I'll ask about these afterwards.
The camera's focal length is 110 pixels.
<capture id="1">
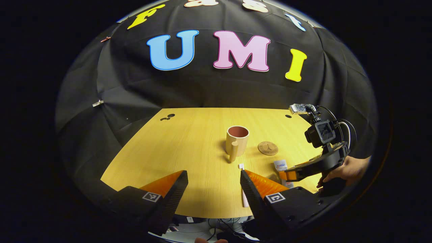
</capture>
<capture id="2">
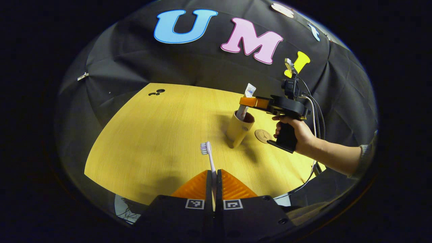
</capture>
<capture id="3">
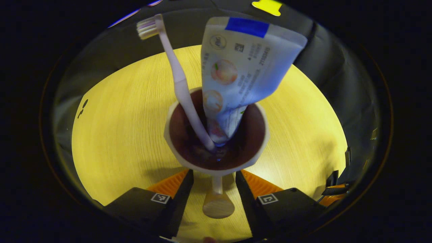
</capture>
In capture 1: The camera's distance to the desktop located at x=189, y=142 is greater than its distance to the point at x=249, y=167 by 12.1 cm.
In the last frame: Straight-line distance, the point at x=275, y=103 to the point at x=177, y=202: 27.0 cm.
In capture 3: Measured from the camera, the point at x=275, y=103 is 22.2 cm away.
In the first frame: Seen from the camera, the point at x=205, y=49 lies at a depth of 47.6 cm.
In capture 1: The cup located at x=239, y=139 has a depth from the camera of 34.0 cm.
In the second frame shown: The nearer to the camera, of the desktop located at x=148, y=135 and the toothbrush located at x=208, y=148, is the toothbrush.
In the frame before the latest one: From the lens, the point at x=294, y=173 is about 31.4 cm away.
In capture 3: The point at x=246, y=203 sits 8.0 cm from the camera.
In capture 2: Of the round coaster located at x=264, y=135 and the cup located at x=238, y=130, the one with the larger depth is the round coaster.
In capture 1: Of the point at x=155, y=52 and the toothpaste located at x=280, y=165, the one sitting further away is the point at x=155, y=52.
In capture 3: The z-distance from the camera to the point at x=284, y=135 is 19.0 cm.
